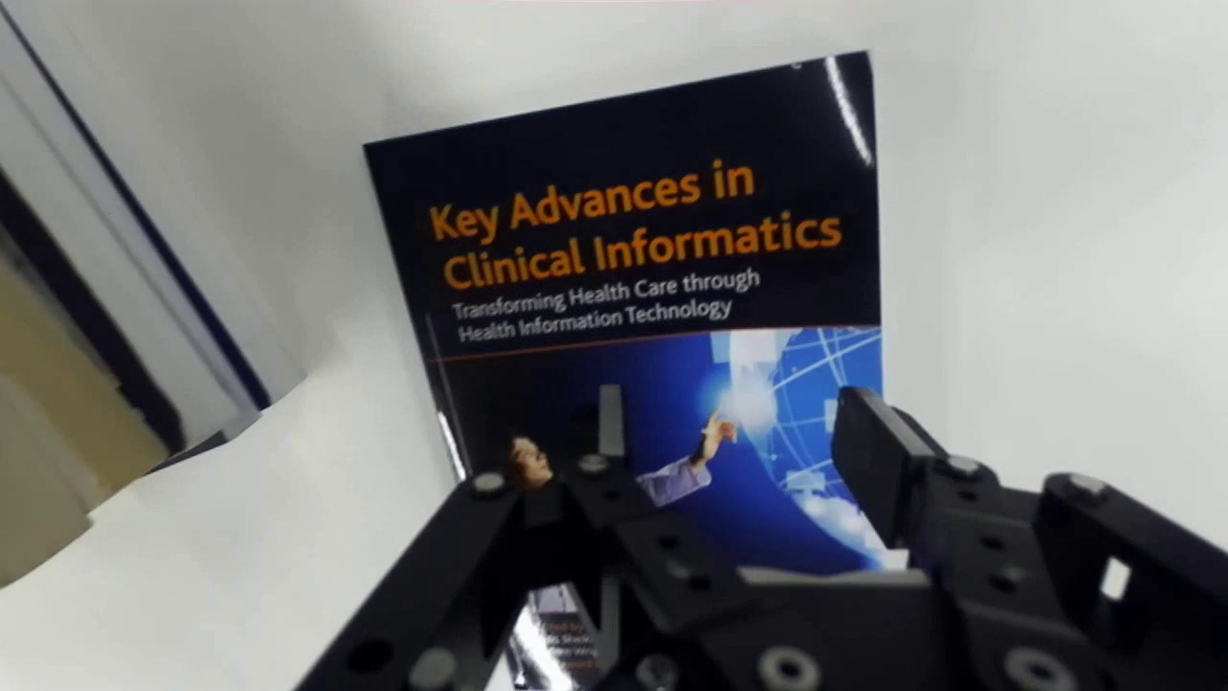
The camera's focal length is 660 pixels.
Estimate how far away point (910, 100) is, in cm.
18.9
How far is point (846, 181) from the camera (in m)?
0.193
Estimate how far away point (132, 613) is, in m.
0.325
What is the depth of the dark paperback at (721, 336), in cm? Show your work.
True span ≈ 15.5 cm
Opposite edges: (433, 391), (879, 307)
Apparent span = sqrt((879 - 433)^2 + (391 - 307)^2) = 454 px
Distance from the camera = focal length * true span / apparent span = 660 * 15.5 / 454 = 22.5 cm
